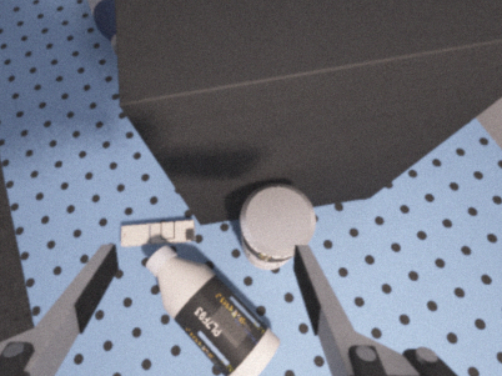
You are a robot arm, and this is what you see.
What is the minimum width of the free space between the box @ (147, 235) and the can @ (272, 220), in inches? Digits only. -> 2.0
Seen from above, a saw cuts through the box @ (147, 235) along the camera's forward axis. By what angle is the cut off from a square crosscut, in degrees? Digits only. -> 6
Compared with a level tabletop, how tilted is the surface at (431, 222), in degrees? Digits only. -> 0
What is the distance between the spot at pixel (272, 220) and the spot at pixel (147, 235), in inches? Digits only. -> 6.9
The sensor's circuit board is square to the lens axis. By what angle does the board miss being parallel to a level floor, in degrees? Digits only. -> 18
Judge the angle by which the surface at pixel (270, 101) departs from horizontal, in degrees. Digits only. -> 90
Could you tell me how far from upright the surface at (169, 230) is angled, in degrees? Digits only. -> 90
